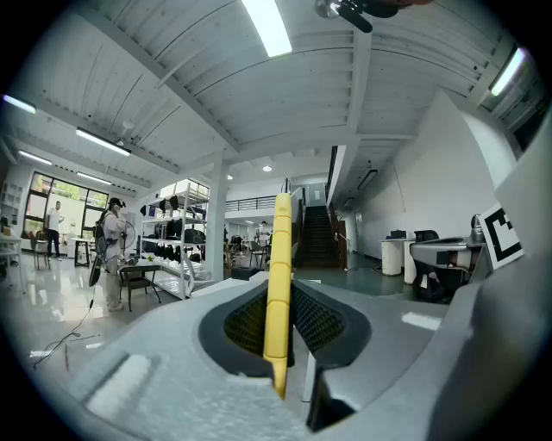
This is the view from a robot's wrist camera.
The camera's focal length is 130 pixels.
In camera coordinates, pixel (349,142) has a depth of 178.8 centimetres.
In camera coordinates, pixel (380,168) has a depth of 279.1 centimetres.
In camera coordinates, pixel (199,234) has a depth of 200.9 centimetres.
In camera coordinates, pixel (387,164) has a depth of 250.2 centimetres.
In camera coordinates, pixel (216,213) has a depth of 210.0 centimetres.
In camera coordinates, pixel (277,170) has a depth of 785.4 centimetres.
